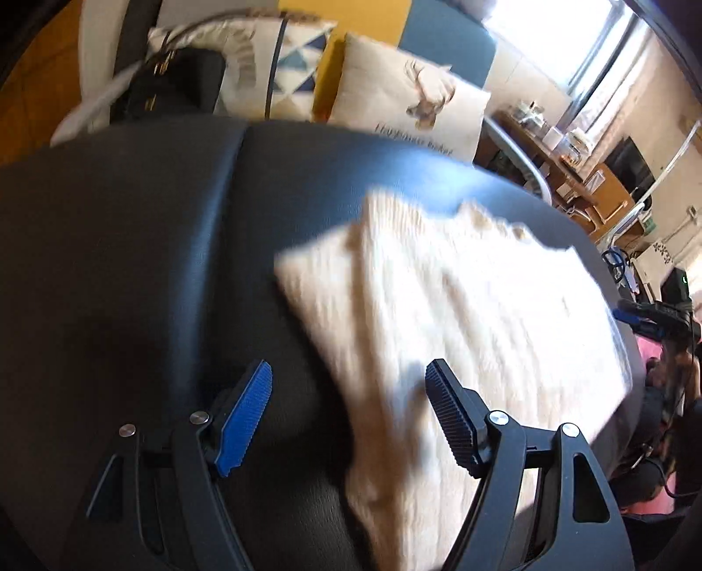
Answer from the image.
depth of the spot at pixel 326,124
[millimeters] 297 mm
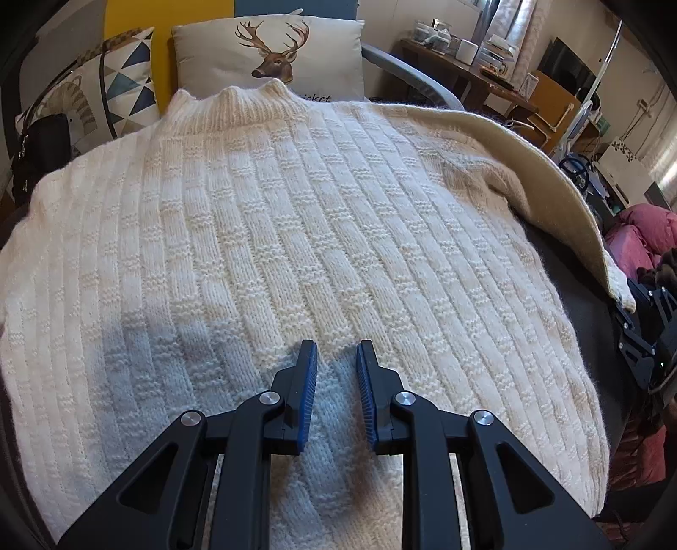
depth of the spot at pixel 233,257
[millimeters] 133 mm
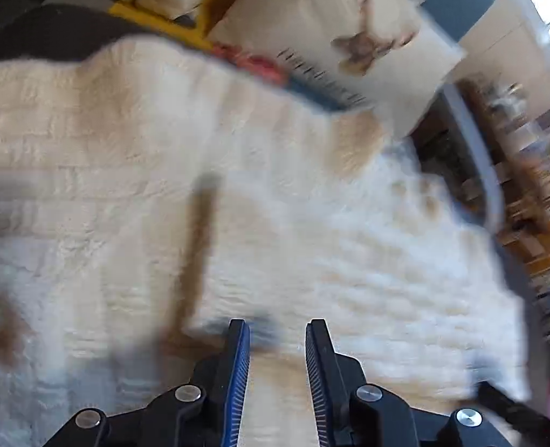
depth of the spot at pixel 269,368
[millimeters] 133 mm
